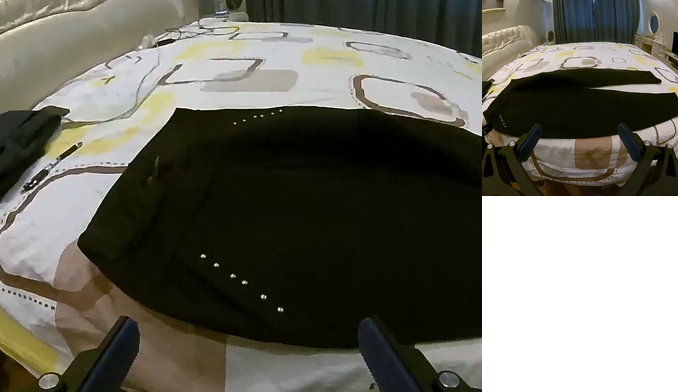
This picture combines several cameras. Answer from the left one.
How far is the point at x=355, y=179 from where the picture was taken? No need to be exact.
Approx. 30cm.
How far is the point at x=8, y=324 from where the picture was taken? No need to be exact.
Approx. 27cm.
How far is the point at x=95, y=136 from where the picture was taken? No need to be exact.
Approx. 48cm.
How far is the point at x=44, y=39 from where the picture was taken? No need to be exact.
Approx. 69cm.
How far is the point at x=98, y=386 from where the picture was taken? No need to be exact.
Approx. 7cm.
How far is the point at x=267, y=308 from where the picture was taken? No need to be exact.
Approx. 20cm.
